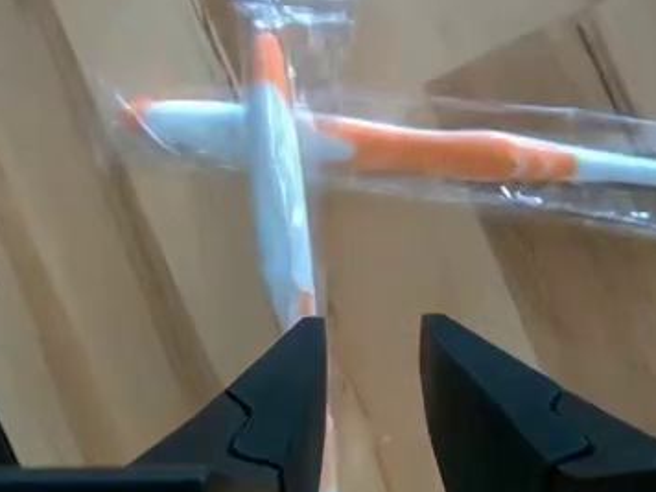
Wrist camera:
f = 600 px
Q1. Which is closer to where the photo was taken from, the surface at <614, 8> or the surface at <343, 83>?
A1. the surface at <614, 8>

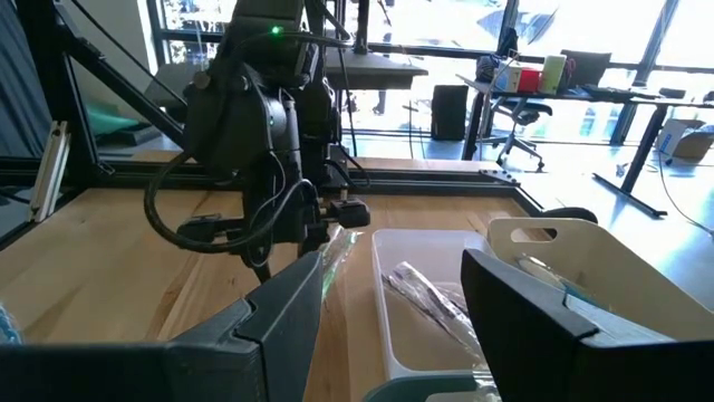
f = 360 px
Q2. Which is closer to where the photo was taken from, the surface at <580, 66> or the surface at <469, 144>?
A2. the surface at <580, 66>

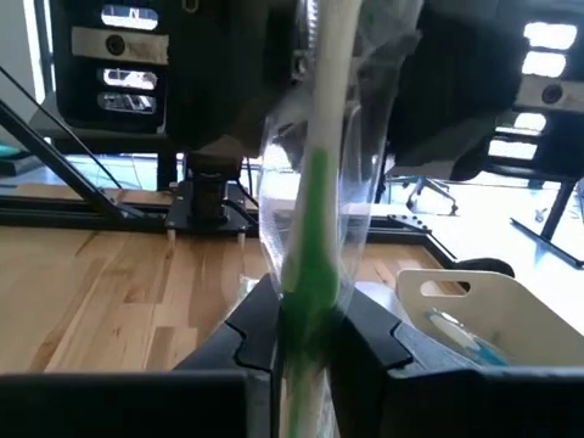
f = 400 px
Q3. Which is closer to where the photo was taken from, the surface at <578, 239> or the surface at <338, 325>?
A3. the surface at <338, 325>

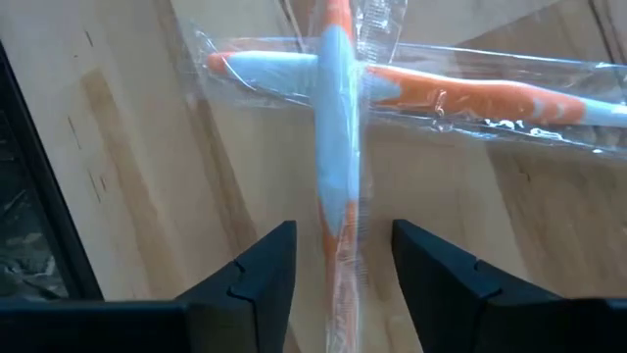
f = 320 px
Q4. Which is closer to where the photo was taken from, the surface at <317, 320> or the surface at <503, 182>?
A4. the surface at <503, 182>

